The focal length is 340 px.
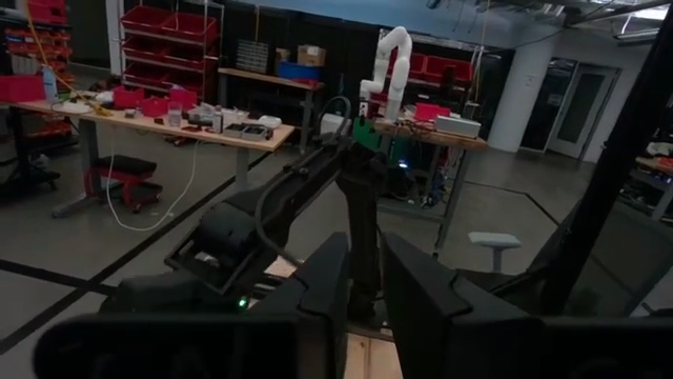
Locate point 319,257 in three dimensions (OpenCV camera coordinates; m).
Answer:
(-0.005, 0.016, 0.085)

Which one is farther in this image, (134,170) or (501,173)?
(501,173)

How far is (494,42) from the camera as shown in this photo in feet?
17.78

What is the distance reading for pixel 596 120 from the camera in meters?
5.74

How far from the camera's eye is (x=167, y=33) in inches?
179.52

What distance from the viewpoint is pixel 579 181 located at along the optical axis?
218.65 inches

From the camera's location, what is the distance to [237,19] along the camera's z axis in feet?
15.45

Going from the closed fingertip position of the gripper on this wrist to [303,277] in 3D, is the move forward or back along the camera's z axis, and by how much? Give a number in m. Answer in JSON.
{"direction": "back", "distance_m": 0.036}

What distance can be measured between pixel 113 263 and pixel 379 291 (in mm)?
2112

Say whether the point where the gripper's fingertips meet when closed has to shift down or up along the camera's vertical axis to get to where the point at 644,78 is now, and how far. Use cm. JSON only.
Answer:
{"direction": "up", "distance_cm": 19.0}

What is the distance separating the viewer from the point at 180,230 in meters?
2.65

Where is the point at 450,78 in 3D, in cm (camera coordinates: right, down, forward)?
(117.2, -119.5, 355.5)

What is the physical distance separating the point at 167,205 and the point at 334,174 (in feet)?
9.63

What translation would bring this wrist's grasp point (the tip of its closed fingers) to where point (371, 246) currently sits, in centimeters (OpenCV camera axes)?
(5.1, 8.2, 52.6)

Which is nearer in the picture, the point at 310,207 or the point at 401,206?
the point at 401,206

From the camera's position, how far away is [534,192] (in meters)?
4.82

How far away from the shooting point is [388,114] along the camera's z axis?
2.39 meters

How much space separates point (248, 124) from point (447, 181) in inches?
85.81

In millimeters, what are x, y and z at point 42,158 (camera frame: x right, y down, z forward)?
(-2629, -302, 2988)

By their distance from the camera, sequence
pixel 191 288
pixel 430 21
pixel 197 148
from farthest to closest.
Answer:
1. pixel 430 21
2. pixel 197 148
3. pixel 191 288

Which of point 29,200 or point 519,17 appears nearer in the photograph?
point 29,200

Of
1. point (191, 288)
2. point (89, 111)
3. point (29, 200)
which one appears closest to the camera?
point (191, 288)

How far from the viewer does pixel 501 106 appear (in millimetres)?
5738

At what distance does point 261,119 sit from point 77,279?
159.6 centimetres

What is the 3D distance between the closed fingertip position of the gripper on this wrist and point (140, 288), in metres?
0.23

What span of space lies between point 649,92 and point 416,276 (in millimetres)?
638

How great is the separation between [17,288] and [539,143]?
6.95m
